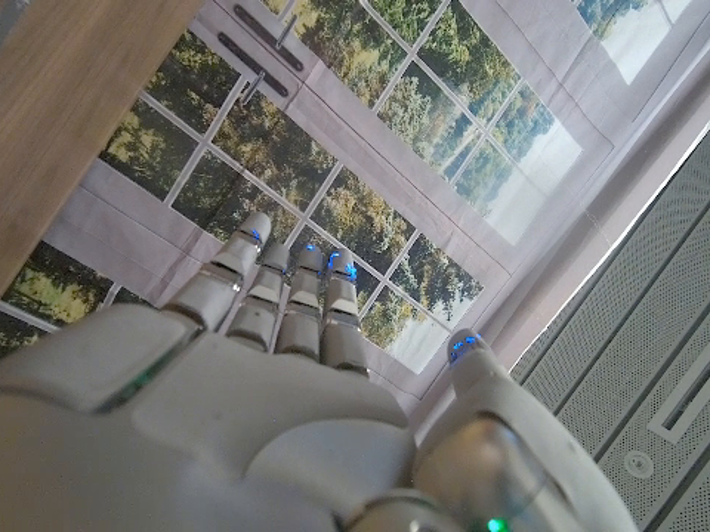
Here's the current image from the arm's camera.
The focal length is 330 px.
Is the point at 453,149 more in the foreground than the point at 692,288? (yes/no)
yes
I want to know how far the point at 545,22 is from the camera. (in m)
The point at 545,22 sits about 0.628m away.
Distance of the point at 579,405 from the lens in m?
Estimated at 1.209m.
